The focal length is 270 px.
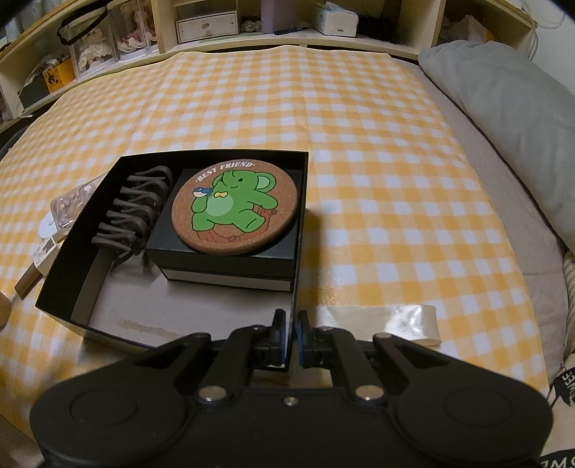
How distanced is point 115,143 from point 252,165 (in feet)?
0.966

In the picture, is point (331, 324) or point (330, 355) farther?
point (331, 324)

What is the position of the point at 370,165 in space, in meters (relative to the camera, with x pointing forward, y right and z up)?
(0.302, 0.097, 0.103)

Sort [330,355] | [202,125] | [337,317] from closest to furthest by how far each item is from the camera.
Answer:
[330,355] < [337,317] < [202,125]

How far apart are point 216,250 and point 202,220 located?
29mm

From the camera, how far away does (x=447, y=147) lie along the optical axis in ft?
1.101

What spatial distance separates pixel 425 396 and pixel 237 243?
0.145m

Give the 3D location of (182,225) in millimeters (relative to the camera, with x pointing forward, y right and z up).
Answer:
(184, -79, 18)

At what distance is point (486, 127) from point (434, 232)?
0.297 meters

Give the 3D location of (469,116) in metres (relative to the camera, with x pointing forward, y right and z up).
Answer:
(0.380, 0.346, 0.259)

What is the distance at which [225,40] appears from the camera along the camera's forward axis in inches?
20.15

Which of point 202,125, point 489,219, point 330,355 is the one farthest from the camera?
point 202,125

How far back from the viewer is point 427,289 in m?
0.217

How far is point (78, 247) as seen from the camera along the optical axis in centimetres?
18.3

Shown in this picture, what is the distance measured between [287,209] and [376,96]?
35.0 centimetres

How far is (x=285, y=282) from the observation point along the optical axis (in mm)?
201

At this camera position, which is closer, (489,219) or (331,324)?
(331,324)

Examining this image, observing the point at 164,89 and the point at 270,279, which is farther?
the point at 164,89

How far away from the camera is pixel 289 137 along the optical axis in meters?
0.328

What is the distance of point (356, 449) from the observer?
39mm

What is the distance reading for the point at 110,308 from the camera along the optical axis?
0.205 m

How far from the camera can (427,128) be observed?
0.355m

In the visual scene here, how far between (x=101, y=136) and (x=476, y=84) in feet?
2.293
